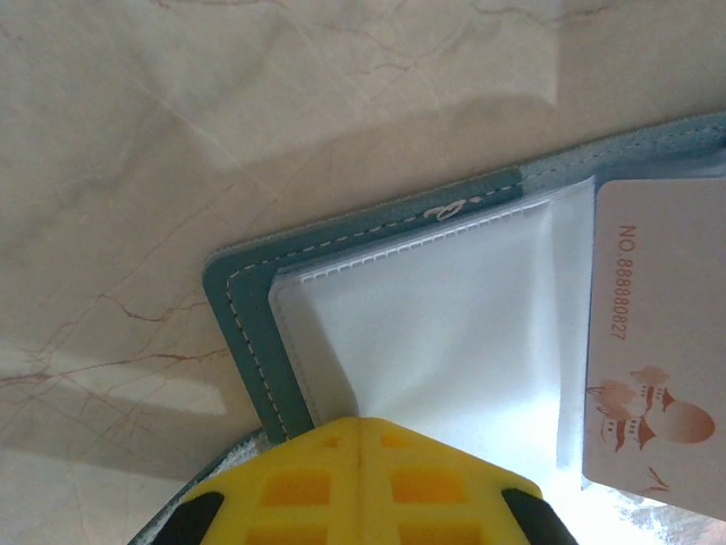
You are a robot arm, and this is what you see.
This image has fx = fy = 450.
Where along the depth axis is the spot at pixel 413,338, counting from the camera (centimetres)? Roughly is fine.
Answer:
9 cm.
How much is the distance from the spot at pixel 500,160 to the spot at pixel 53,452 (centimetres)? Roughly is fine.
Answer:
10 cm.
Determine the distance from the spot at pixel 413,338 to the spot at pixel 176,32. Report lengths in centimetres. Roughly is fine.
Answer:
6 cm.
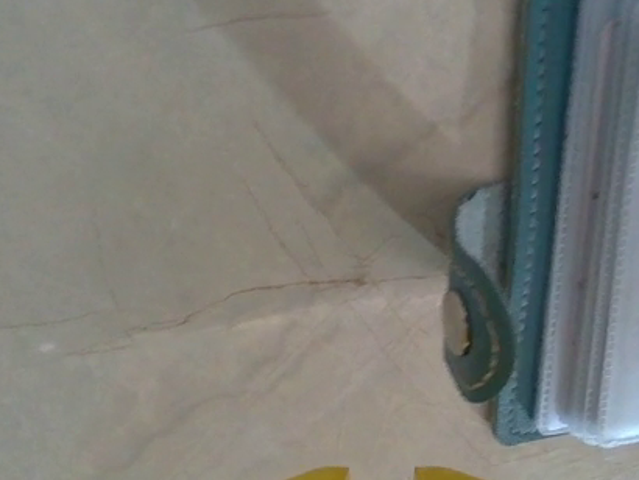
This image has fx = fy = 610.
Where along the depth axis is the spot at pixel 510,462, counting from the camera (centimetres)? Roughly is fine.
Answer:
15 cm.
How much is the distance from the spot at pixel 368,49 to the spot at pixel 603,267 (centimetres)? Roughly is fine.
Answer:
6 cm.
Determine the distance from the spot at pixel 410,58 to the spot at pixel 35,404. Report lengths in centimetres. Roughly is fine.
Answer:
10 cm.
